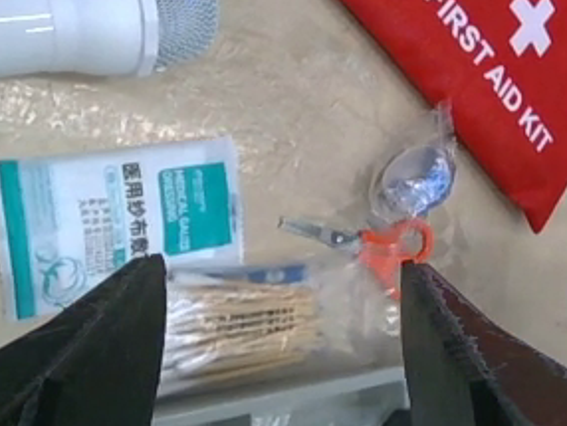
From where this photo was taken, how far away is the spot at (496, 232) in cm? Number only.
42.7

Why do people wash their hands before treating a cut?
Washing removes germs that could get into the cut and cause an infection.

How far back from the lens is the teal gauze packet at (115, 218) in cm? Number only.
30.8

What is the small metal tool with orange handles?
A pair of scissors.

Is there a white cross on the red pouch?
Yes, there is.

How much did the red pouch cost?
Can't tell from the photo.

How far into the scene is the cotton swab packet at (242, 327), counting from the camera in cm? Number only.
34.5

